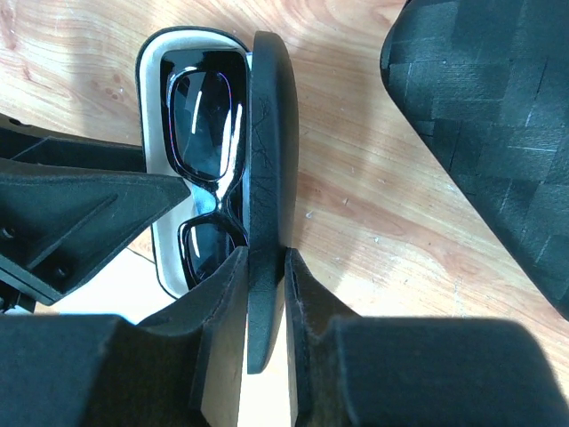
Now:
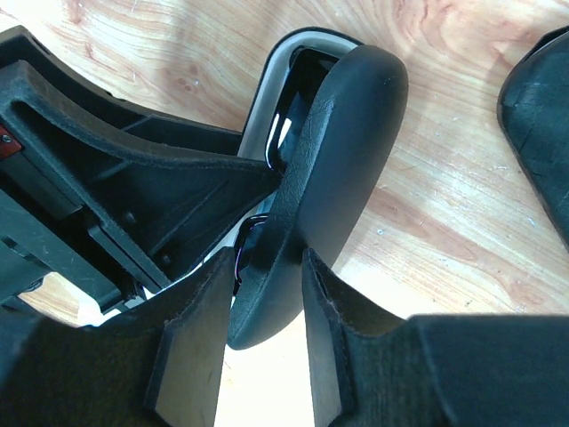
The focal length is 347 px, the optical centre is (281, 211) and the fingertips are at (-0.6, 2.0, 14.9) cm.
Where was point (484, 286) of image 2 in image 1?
[419, 260]
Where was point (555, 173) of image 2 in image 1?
[437, 131]
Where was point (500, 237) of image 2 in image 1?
[423, 207]
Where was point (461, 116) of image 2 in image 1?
[362, 87]
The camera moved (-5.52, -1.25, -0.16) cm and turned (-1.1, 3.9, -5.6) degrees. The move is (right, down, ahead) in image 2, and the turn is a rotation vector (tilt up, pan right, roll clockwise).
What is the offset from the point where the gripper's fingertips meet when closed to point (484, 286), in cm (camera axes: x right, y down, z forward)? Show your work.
Same point in image 1: (419, 260)
Lens distortion: small
With the camera's turn undone = (419, 260) rotated by (1.1, -3.9, 5.6) degrees = (387, 264)
Shift in x = 387 - 484 = -97 px
Pixels from centre = 387 - 281 = 106 px
Depth = (focal length * move right - pixels from centre * move ahead) / shift = (347 * (-5.52) - 106 * (-0.16)) / (-97) = (-1915.44 - (-16.96)) / (-97) = -1898.48 / (-97) = 19.6 cm
Right of the camera = (x - centre x) * depth / focal length = (484 - 281) * 19.6 / 347 = 11.5 cm
Down from the camera = (y - centre y) * depth / focal length = (286 - 211) * 19.6 / 347 = 4.2 cm
Offset = (right, down, depth) - fingertips = (11.5, 4.2, 19.6) - (-0.6, 2.0, 14.9) = (12.1, 2.2, 4.7) cm
Would the fingertips close on that exact spot? no
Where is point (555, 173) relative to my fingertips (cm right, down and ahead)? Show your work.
Same point in image 1: (437, 131)
Lens distortion: small
With the camera's turn undone = (437, 131) rotated by (1.1, -3.9, 5.6) degrees = (417, 140)
Shift in x = 417 - 555 = -138 px
Pixels from centre = 417 - 281 = 136 px
Depth = (focal length * move right - pixels from centre * move ahead) / shift = (347 * (-5.52) - 136 * (-0.16)) / (-138) = (-1915.44 - (-21.76)) / (-138) = -1893.68 / (-138) = 13.7 cm
Right of the camera = (x - centre x) * depth / focal length = (555 - 281) * 13.7 / 347 = 10.8 cm
Down from the camera = (y - centre y) * depth / focal length = (173 - 211) * 13.7 / 347 = -1.5 cm
Offset = (right, down, depth) - fingertips = (10.8, -1.5, 13.7) - (-0.6, 2.0, 14.9) = (11.4, -3.5, -1.2) cm
Would the fingertips close on that exact spot? no
